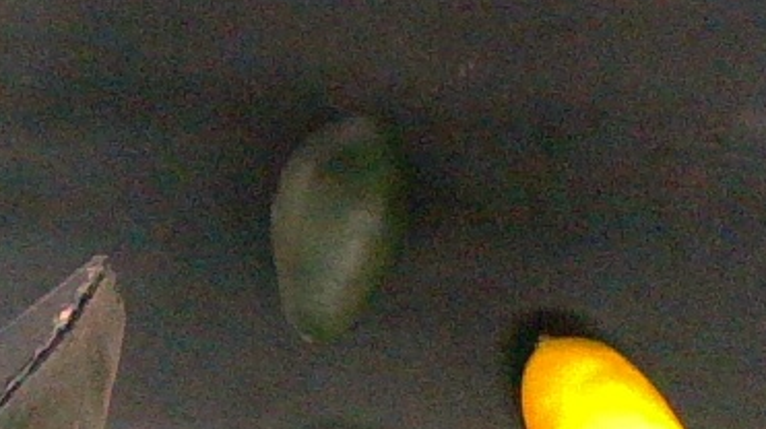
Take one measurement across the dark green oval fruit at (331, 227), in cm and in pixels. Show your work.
True size ≈ 5.6 cm
Edge pixels: (269, 227), (403, 227)
Size in the image = 403 - 269 = 134 px
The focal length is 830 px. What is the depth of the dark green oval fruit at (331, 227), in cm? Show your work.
Distance = focal length * true size / size in the image = 830 * 5.6 / 134 = 34.7 cm
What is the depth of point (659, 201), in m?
0.386
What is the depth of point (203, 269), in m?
0.360
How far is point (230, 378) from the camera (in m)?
0.334
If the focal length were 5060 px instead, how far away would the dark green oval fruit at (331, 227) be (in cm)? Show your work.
Distance = focal length * true size / size in the image = 5060 * 5.6 / 134 = 211.5 cm
